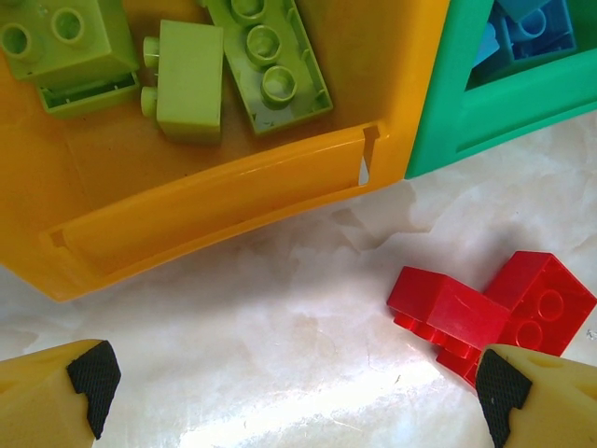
Query: how big is the light green lego near (187, 53) lengthwise
Give it in cm. Return JSON.
Result: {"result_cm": 3.9}
Query: depth of the red lego near (534, 307)
Give it in cm. Return JSON.
Result: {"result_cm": 15.1}
Query: How wide is the light green lego near (187, 53), for grasping purposes (cm)? Return JSON.
Result: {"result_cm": 1.9}
